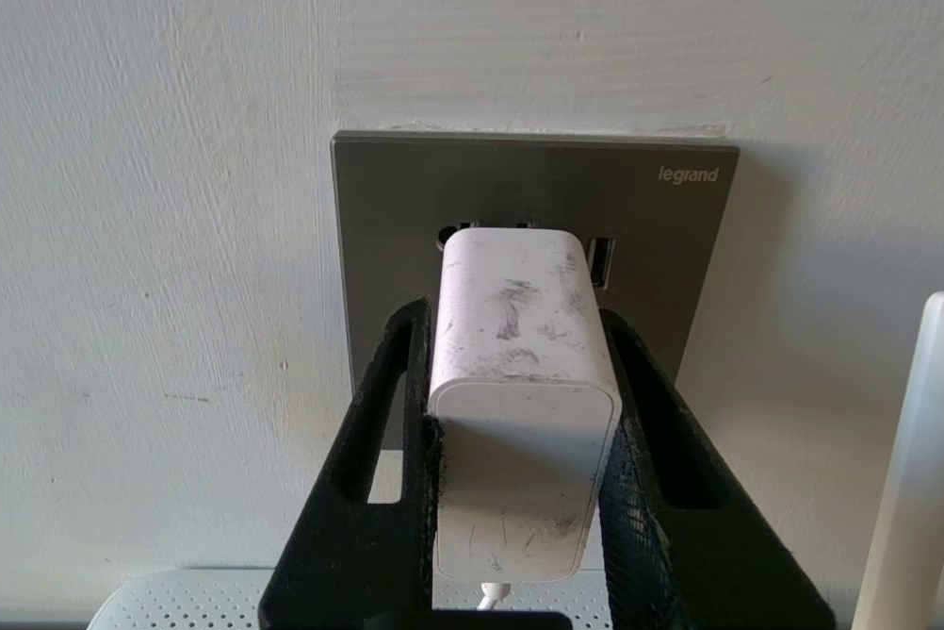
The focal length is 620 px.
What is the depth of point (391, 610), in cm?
6.7
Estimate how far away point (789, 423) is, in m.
0.181
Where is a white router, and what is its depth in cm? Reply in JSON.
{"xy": [172, 614], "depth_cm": 20.2}
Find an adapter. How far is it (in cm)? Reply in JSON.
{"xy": [521, 397], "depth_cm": 9.4}
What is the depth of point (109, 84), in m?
0.133
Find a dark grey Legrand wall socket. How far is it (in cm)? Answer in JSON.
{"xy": [651, 216], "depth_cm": 13.9}
